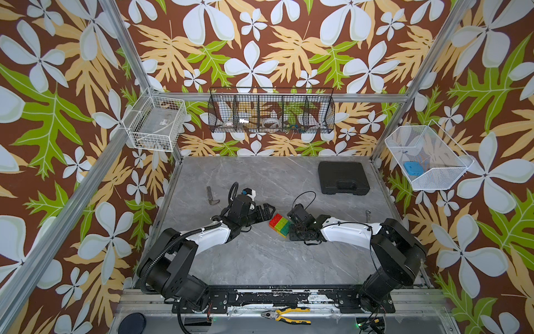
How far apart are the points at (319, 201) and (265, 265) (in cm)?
41.9
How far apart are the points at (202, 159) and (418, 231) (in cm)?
117.1
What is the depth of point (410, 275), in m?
0.45
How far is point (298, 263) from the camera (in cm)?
85.2
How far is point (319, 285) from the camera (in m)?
0.82
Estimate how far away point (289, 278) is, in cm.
81.6
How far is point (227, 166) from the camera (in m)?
1.19
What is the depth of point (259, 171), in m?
1.17
